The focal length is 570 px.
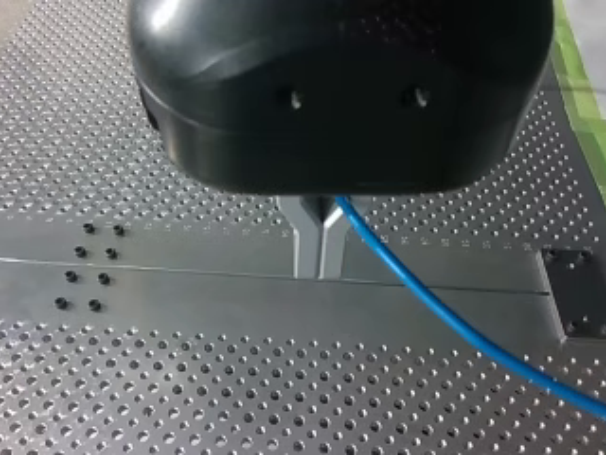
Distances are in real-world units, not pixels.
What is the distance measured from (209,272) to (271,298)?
0.218ft

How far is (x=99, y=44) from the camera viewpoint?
78.4 cm

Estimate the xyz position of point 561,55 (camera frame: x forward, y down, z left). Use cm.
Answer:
(81.3, -23.3, -35.1)

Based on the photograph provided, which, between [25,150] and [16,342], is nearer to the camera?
[16,342]

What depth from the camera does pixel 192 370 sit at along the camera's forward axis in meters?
0.474

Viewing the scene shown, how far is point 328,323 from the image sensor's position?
1.681ft

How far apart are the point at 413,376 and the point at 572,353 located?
142mm

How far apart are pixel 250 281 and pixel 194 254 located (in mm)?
64

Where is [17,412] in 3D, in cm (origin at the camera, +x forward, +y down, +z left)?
(44.1, 14.6, 22.5)

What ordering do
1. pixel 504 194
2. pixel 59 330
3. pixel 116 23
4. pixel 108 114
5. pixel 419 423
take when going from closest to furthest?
1. pixel 419 423
2. pixel 59 330
3. pixel 504 194
4. pixel 108 114
5. pixel 116 23

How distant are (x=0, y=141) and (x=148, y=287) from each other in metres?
0.281

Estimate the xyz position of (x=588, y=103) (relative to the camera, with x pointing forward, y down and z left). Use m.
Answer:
(0.746, -0.154, -0.355)

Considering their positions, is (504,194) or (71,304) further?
(504,194)

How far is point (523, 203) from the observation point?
0.623 meters

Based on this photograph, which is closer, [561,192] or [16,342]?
[16,342]

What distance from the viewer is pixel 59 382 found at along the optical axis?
46.3 cm

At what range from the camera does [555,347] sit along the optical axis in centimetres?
51.0

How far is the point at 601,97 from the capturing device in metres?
0.758

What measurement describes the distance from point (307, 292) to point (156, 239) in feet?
0.527

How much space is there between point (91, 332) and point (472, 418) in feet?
1.068

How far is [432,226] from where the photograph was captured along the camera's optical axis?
59.6 centimetres

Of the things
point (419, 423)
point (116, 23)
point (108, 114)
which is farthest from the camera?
point (116, 23)

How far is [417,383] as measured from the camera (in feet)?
1.570
